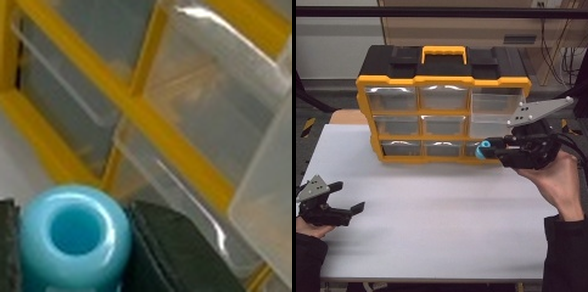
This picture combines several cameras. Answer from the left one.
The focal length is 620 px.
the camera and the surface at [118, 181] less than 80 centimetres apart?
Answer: Yes.
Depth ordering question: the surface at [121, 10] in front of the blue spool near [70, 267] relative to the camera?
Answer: No.
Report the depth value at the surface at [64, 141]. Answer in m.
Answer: 0.459 metres.
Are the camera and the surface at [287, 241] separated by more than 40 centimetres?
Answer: No.
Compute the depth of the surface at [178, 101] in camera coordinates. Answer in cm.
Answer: 34.7 centimetres.
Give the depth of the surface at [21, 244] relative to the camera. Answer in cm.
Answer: 9.3 centimetres.
